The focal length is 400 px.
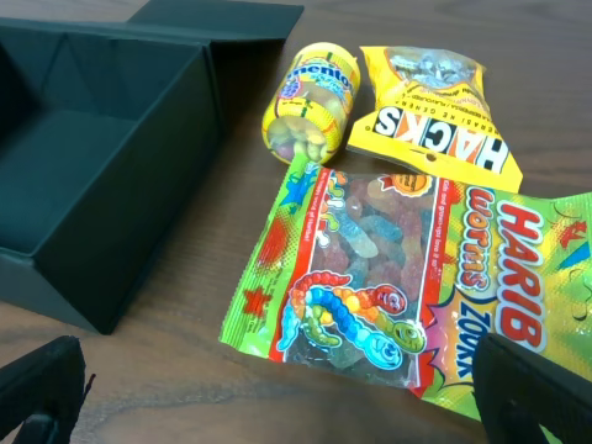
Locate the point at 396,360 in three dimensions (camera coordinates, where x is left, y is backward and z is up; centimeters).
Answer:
(-4.6, -18.6, -6.3)

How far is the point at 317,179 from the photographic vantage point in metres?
0.250

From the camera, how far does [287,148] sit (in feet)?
0.899

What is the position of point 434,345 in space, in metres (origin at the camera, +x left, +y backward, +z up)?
(-0.063, -0.187, -0.057)

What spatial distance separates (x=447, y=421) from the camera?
19.2cm

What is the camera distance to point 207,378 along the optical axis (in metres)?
0.205

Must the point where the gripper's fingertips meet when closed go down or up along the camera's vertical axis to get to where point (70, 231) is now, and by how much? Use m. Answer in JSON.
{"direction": "up", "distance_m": 0.030}

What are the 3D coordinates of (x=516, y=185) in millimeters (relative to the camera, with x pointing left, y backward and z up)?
(-138, -259, 23)

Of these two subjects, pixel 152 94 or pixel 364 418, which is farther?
pixel 152 94

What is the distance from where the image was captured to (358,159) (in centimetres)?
30.2

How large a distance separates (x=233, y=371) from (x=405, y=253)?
109 millimetres

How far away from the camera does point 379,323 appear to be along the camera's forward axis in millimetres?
194

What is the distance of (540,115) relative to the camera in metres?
0.327

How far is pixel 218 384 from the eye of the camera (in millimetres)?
203

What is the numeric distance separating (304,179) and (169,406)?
0.150 metres

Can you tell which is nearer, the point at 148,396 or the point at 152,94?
the point at 148,396

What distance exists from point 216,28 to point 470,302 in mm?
383

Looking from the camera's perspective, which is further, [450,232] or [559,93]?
[559,93]

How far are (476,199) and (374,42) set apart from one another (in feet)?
0.783

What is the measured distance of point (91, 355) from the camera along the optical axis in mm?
213

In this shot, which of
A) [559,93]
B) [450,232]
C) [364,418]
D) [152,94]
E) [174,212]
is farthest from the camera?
[559,93]

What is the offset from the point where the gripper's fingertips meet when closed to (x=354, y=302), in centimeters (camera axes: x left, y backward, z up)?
(-3.4, -10.5, -0.5)

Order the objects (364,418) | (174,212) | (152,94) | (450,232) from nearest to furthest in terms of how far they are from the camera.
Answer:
(364,418) → (450,232) → (174,212) → (152,94)

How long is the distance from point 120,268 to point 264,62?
262mm

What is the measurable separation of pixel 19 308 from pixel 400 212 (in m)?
0.233

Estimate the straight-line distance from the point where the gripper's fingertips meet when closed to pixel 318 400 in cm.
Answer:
11.7

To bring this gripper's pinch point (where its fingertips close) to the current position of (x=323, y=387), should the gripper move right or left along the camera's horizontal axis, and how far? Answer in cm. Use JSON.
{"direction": "right", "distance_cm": 1.9}
